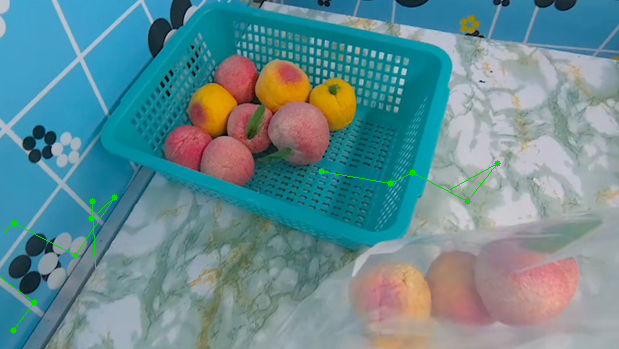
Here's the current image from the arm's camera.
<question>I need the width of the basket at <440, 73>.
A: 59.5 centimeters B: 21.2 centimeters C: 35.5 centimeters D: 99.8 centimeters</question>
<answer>C</answer>
